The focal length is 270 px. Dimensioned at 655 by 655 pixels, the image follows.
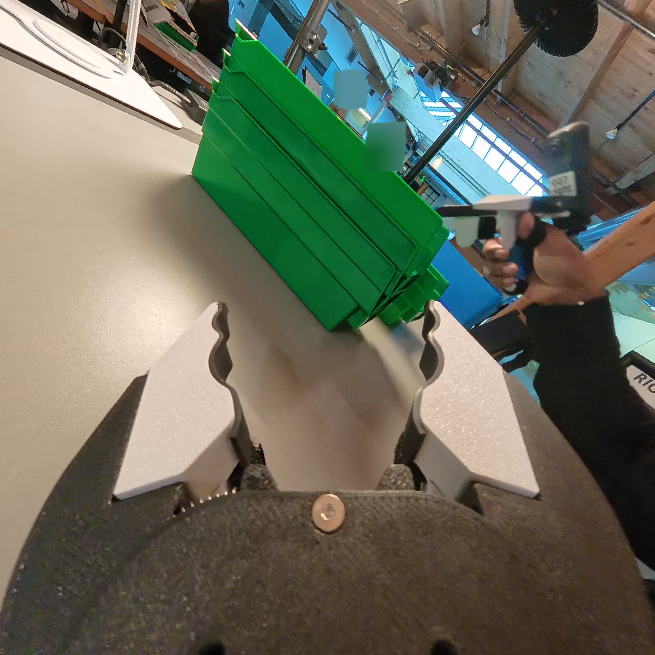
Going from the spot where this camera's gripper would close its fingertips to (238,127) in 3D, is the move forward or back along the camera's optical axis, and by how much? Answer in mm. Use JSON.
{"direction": "forward", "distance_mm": 132}

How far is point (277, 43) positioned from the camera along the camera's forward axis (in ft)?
15.656

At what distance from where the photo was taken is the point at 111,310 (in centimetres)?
16.0

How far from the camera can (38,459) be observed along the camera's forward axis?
103 mm

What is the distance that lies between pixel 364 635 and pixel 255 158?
339 mm

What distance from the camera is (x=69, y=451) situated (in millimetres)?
110

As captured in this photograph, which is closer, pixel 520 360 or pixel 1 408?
pixel 1 408

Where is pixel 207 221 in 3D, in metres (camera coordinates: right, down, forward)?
(-0.129, -0.114, 0.294)

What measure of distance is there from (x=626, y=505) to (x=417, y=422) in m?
0.497

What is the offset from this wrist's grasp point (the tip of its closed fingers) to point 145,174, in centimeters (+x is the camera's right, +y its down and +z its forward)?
(-18.3, -13.7, 12.3)

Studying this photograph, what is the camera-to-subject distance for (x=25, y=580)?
46 mm

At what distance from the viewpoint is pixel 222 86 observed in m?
0.283

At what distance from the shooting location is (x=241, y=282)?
26.2cm

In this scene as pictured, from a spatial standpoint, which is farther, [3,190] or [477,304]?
[477,304]

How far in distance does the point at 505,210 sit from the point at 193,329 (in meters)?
0.352

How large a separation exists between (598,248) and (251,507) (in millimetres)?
1969

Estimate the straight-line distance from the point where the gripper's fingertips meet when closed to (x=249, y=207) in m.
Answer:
0.212

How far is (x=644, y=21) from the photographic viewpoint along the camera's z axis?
8.287ft

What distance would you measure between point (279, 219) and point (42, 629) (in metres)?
0.296

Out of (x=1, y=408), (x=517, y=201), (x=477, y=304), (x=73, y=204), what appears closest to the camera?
(x=1, y=408)

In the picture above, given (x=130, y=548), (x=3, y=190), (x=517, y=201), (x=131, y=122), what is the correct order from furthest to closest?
(x=131, y=122)
(x=517, y=201)
(x=3, y=190)
(x=130, y=548)

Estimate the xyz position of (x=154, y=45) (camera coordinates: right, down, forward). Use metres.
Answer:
(-0.776, -1.261, 1.229)

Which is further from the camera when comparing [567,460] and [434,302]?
[434,302]

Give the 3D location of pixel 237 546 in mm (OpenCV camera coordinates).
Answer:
(-15, 37, 46)

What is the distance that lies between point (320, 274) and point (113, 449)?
236 mm

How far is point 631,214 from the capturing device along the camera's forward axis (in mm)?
3581

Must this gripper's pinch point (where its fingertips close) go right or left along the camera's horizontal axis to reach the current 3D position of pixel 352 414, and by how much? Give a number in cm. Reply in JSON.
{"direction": "right", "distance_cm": 2.1}
